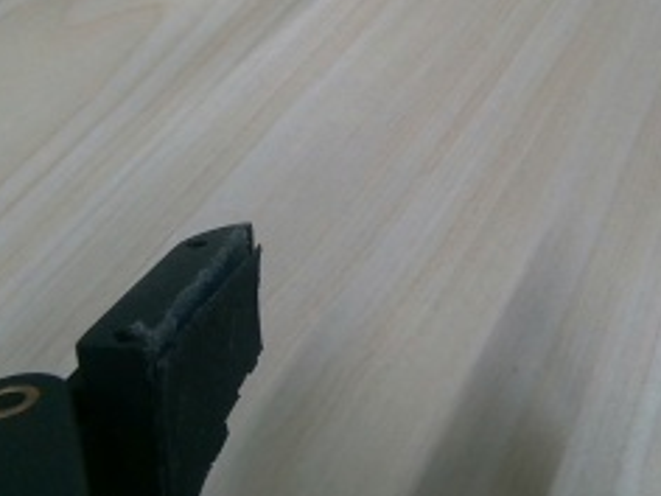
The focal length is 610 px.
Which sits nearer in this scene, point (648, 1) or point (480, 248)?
point (480, 248)

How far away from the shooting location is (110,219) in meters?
0.140

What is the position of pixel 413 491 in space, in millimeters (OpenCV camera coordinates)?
(16, 46, 115)

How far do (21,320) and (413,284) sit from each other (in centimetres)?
7.9

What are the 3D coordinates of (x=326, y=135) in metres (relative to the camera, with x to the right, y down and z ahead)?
(-0.001, -0.028, 0.152)

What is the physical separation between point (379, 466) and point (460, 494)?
16mm

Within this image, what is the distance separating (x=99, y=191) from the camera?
0.143 m

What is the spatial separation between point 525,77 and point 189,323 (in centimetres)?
13.0

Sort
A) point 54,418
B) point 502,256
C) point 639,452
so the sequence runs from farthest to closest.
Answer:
1. point 502,256
2. point 639,452
3. point 54,418

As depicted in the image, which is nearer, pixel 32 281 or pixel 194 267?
pixel 194 267

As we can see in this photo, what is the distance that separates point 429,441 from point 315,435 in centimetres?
2.2

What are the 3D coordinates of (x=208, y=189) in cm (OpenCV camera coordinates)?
(-2.7, -1.4, 14.4)

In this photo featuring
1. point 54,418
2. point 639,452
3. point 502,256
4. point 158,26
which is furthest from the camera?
point 158,26

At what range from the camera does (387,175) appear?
0.148 m

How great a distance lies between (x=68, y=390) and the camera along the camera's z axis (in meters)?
0.068

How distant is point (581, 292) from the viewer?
135 millimetres

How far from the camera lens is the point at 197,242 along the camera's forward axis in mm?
89

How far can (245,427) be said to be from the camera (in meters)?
0.120

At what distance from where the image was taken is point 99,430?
70 mm

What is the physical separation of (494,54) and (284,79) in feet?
0.198

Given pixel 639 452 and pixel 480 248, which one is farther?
pixel 480 248

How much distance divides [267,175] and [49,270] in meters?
0.049

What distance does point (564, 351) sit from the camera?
128 millimetres
